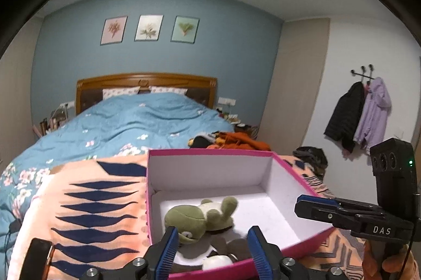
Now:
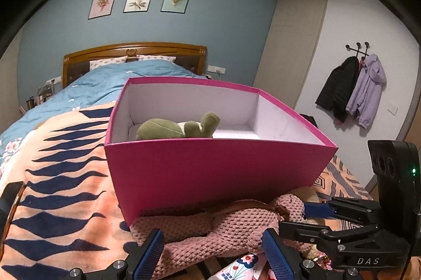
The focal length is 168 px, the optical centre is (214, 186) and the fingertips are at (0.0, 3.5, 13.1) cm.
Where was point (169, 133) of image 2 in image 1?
[193, 222]
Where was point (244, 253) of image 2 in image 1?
out of view
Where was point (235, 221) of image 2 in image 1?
out of view
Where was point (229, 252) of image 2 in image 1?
out of view
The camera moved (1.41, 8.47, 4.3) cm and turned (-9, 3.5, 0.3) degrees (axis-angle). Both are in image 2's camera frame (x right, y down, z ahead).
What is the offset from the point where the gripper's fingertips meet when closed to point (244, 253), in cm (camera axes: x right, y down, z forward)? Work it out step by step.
In image 1: out of view, so can't triangulate
Depth by eye ≈ 14.9 cm
Right of the camera ≈ 2.9 cm
Down from the camera ≈ 6.3 cm
Offset = (right, down, depth) - fingertips = (2.9, 6.3, 14.9) - (0.0, 3.5, 13.1) = (2.9, 2.8, 1.8) cm
Between the fingers? no
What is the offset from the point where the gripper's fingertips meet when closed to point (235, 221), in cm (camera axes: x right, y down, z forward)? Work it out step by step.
In image 1: out of view, so can't triangulate
Depth by eye ≈ 14.4 cm
Right of the camera = (x - centre x) × depth / focal length = (235 - 214) × 14.4 / 168 = 1.8 cm
Down from the camera = (y - centre y) × depth / focal length = (221 - 186) × 14.4 / 168 = 3.0 cm
Offset = (right, down, depth) - fingertips = (1.8, 3.0, 14.4) - (0.0, 3.5, 13.1) = (1.8, -0.5, 1.3) cm
Between the fingers? maybe
